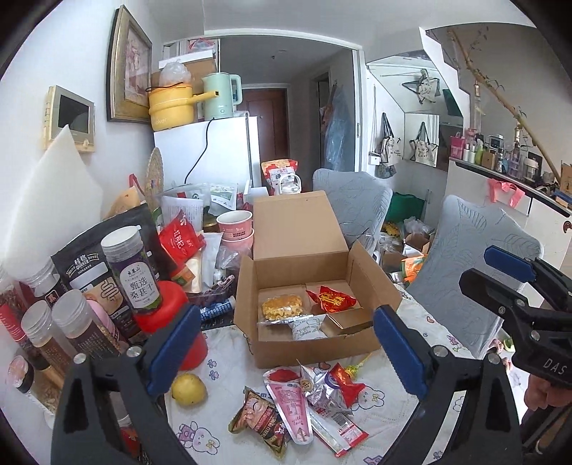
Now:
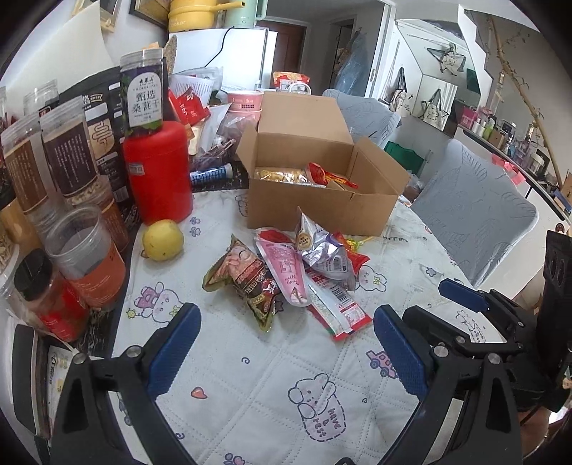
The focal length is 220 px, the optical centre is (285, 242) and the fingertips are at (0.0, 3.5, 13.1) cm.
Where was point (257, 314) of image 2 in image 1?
[273, 447]
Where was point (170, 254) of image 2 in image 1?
[197, 401]
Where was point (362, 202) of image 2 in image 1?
[357, 337]
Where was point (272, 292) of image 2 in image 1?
[283, 432]
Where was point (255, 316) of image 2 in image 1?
[272, 448]
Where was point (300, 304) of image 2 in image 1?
[304, 442]
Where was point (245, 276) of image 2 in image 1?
[260, 425]
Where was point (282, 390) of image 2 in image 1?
out of view
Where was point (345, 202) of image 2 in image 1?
[340, 341]
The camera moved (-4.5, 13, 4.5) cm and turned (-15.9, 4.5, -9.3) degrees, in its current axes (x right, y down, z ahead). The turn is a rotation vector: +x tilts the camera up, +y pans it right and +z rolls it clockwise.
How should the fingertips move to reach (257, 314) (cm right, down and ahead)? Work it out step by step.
Same point in image 1: (273, 447)
Lens distortion: too large to triangulate
Estimated depth: about 21.4 cm
Right of the camera: about -2.8 cm
Down from the camera: about 7.3 cm
From the fingertips = (right, down, depth) - fingertips = (-2.8, 7.3, 21.4) - (0.0, 3.5, 13.1) = (-2.8, 3.8, 8.3) cm
If I closed now, would that point be between the fingertips? no
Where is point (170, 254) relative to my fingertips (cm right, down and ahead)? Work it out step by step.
Same point in image 1: (197, 401)
Lens distortion: too large to triangulate
Estimated depth: about 25.7 cm
Right of the camera: about -14.9 cm
Down from the camera: about 1.6 cm
From the fingertips = (right, down, depth) - fingertips = (-14.9, 1.6, 25.7) - (0.0, 3.5, 13.1) = (-14.9, -1.9, 12.6) cm
If I closed now, would that point be between the fingertips? no
